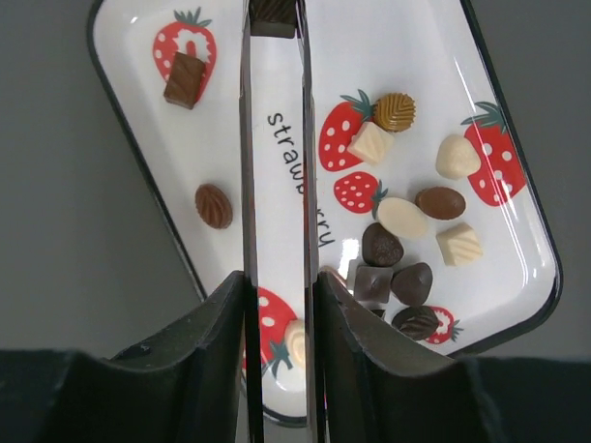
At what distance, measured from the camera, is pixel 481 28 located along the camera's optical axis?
0.950ft

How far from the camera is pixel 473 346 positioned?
0.297 meters

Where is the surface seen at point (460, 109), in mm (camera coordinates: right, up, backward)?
(126, 85, -289)

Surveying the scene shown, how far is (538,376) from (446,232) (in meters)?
0.277

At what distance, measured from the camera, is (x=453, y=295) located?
0.302 m

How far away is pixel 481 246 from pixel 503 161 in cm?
6.8

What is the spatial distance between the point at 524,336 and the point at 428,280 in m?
0.108

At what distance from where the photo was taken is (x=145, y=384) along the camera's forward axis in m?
0.043

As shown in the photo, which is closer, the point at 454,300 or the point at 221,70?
the point at 221,70

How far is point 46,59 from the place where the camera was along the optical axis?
0.272 meters

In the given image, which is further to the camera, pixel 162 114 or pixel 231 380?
pixel 162 114

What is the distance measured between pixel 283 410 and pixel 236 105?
0.237m

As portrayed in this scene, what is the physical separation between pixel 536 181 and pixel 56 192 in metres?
0.372

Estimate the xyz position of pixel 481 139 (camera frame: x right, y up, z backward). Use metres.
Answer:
(0.143, 0.063, -0.292)

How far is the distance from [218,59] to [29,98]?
14.0cm

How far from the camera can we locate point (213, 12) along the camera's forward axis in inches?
10.82

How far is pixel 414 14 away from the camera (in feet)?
0.929

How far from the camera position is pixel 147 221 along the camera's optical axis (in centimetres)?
28.5

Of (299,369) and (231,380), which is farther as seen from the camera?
(299,369)

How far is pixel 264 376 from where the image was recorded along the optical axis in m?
0.295

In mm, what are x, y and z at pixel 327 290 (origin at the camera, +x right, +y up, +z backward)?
(10, -22, -120)
